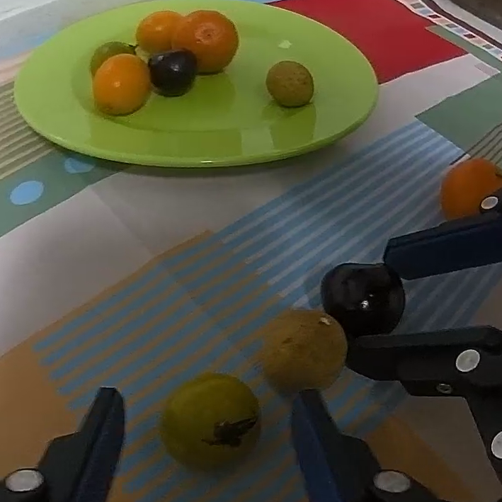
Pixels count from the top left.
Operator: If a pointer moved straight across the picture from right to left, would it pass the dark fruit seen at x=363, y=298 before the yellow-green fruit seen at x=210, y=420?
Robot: yes
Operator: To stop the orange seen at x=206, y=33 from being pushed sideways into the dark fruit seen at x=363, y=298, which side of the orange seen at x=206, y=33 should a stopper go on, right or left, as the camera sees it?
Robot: right
